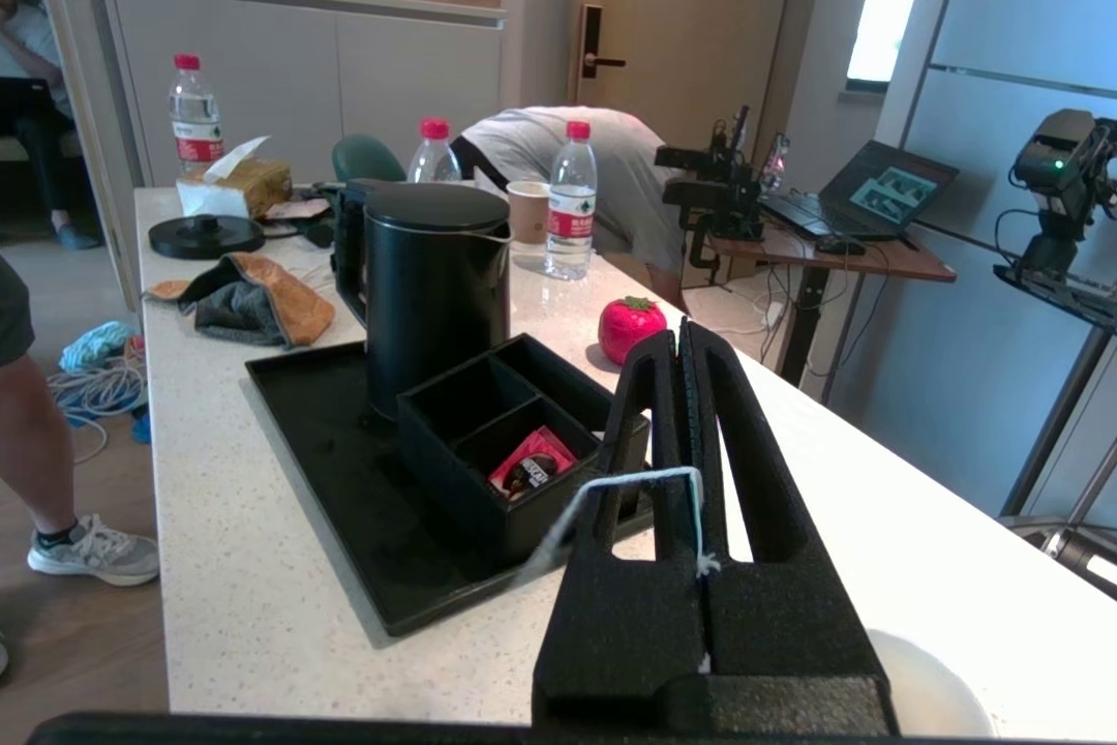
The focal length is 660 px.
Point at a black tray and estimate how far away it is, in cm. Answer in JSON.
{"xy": [421, 567], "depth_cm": 44.1}
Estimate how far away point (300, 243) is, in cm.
94.2
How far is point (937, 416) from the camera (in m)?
1.714
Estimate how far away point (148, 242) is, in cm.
87.9
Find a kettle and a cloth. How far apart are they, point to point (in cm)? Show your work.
Kettle: at (421, 231), depth: about 51.3 cm
Cloth: at (246, 298), depth: about 71.1 cm
Offset in the image plane: about 25.1 cm
Depth offset = 71.1 - 51.3 = 19.8 cm
Distance = sqrt(offset in the image plane^2 + depth offset^2) = sqrt(25.1^2 + 19.8^2) = 32.0 cm
